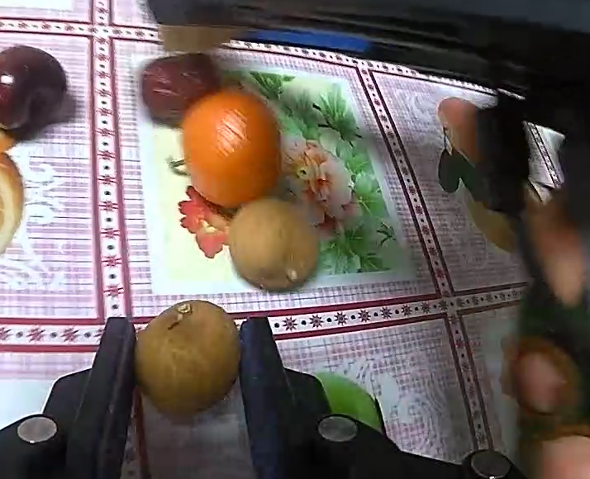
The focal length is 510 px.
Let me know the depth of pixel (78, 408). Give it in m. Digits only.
0.084
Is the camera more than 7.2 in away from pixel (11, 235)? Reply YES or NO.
NO
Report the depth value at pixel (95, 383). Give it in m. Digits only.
0.091
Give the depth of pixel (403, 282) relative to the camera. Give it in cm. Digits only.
18.7
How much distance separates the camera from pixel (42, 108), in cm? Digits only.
13.9
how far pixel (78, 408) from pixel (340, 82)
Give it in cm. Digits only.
18.4
